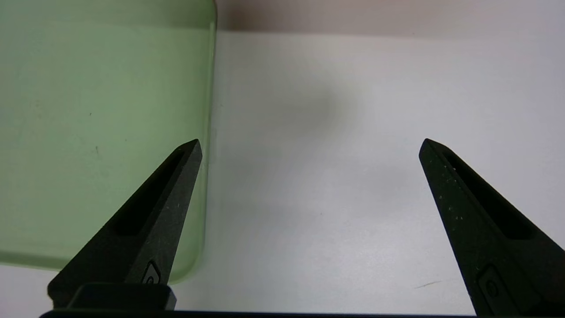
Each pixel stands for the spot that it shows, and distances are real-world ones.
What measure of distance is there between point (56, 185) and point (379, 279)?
307mm

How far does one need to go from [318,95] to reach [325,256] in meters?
0.14

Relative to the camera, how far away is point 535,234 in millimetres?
77

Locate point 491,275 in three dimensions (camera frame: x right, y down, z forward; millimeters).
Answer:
(57, 31, 79)

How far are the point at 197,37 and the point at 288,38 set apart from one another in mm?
81

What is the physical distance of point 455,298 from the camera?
24.3 cm

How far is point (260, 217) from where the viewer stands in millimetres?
255

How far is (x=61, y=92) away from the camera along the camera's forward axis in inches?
10.43

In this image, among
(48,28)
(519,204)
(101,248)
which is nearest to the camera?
(101,248)

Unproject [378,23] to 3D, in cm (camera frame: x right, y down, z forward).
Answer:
(8.1, -12.0, 24.7)

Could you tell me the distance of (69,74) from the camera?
10.40 inches

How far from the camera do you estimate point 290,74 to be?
25.2 centimetres

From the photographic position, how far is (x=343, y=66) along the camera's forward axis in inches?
9.80

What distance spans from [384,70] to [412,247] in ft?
0.50

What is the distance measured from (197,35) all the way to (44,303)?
11.40 inches

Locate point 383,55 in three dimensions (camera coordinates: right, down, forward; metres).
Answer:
(0.085, -0.092, 0.247)

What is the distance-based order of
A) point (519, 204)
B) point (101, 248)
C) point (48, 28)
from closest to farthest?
point (101, 248), point (519, 204), point (48, 28)

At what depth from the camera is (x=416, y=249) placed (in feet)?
0.81

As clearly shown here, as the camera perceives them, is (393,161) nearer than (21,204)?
Yes

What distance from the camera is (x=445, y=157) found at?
0.11 metres

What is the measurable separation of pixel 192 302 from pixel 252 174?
0.13 meters

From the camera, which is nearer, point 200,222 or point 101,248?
point 101,248
